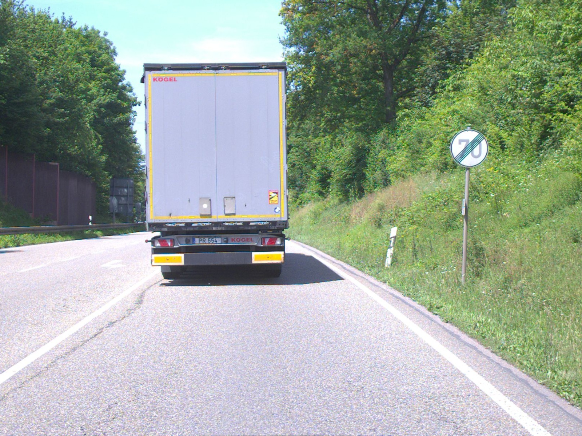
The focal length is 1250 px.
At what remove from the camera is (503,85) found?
37.3 meters

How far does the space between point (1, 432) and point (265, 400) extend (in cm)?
219

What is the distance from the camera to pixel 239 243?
21.6 m

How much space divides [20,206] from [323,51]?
59.9ft

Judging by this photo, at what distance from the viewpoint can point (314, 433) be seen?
828cm

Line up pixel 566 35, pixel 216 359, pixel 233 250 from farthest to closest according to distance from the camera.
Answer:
pixel 566 35, pixel 233 250, pixel 216 359

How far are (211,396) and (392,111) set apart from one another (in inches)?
2264

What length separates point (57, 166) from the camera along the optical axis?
74.8 m

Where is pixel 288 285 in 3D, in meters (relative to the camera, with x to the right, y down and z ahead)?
(-0.04, 1.22, 22.74)

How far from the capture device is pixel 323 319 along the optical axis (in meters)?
16.0

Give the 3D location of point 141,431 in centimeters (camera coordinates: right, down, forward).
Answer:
(-100, 142, 834)

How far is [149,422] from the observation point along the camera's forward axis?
875 centimetres

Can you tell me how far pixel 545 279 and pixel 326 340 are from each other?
15.6ft

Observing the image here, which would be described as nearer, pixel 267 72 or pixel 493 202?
pixel 267 72

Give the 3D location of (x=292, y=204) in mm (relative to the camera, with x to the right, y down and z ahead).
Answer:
(20, -229, 21762)

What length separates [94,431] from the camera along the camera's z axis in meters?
8.33

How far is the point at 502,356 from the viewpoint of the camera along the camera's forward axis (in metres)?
12.1

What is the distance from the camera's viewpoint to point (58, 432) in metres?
8.36

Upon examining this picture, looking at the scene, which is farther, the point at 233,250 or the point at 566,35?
the point at 566,35

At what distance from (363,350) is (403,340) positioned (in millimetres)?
885

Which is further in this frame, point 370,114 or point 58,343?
point 370,114

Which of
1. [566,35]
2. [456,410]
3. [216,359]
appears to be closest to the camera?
[456,410]

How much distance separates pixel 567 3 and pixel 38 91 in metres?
43.1
